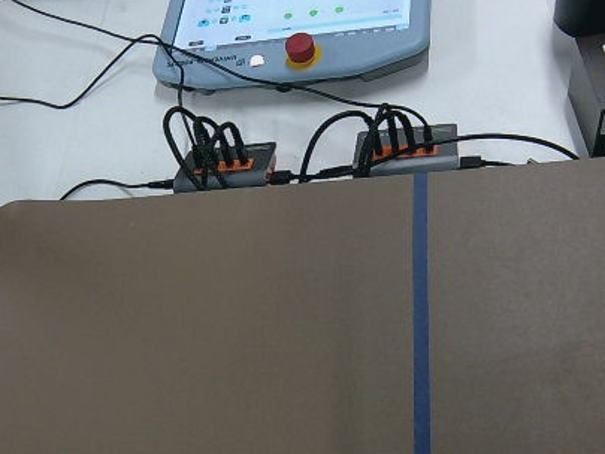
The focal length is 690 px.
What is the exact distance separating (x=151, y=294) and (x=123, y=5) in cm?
49.4

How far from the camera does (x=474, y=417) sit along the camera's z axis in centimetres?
41.9

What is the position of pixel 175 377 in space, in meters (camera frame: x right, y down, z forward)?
(-0.089, 0.105, 0.479)

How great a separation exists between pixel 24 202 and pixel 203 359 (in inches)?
9.07

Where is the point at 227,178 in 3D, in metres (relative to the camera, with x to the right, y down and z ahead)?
(-0.070, -0.045, 0.645)

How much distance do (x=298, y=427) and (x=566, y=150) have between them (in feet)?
1.170

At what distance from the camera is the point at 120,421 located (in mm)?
472

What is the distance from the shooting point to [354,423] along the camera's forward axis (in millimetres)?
434

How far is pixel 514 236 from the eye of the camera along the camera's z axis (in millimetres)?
473

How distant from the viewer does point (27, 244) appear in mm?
569

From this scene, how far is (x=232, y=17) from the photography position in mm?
768

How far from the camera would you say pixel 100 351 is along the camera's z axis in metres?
0.504

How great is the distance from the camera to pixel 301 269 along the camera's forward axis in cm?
49.9

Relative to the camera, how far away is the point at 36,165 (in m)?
0.767

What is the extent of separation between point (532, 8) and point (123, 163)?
45.3 centimetres

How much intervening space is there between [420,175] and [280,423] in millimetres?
208

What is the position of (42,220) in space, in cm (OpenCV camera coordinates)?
(-21.7, -0.5, 57.8)

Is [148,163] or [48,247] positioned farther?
[148,163]

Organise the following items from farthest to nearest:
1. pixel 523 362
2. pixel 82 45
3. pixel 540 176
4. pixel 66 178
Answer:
pixel 82 45, pixel 66 178, pixel 540 176, pixel 523 362

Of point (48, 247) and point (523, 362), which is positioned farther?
point (48, 247)

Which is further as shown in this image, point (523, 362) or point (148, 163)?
point (148, 163)

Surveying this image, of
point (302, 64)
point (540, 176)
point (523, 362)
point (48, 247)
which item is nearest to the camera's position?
point (523, 362)

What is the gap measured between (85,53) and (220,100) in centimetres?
21.2
